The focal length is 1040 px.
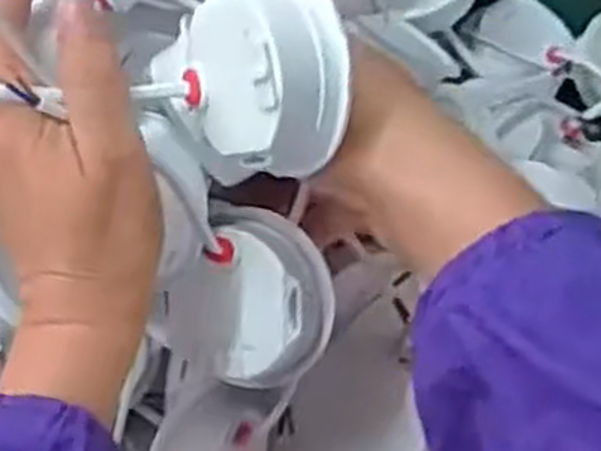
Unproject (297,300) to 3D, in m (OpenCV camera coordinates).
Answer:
(-0.003, 0.029, 0.408)

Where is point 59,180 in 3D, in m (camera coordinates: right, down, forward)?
(-0.083, -0.016, 0.353)

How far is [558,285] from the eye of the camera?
12.11 inches

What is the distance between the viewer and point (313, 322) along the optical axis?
0.423 metres

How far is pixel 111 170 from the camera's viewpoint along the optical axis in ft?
1.161

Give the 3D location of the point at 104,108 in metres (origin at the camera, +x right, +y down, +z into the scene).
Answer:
(-0.067, -0.040, 0.353)

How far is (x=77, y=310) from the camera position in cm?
36.2

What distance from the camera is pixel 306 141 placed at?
347 millimetres

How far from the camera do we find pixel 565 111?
68.6 centimetres

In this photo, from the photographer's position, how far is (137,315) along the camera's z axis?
0.372 metres

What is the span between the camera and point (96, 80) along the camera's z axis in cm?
35.2

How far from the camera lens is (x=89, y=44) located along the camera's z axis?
1.155 feet
